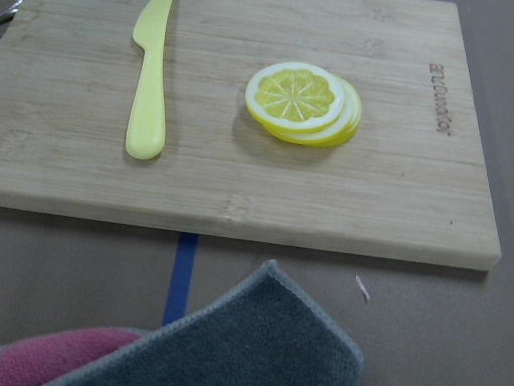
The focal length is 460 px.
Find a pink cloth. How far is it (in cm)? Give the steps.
Location: (18, 367)
Edge pixels: (40, 335), (55, 377)
Span in pixels = sqrt((55 - 40)^2 + (377 - 335)^2) = 45 px
Physical span: about 1.9 cm
Distance from the camera = focal length * physical span / span in pixels = 460 * 1.9 / 45 = 19.4 cm
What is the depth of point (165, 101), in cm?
29.0
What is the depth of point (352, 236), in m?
0.247
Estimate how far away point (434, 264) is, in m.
0.257
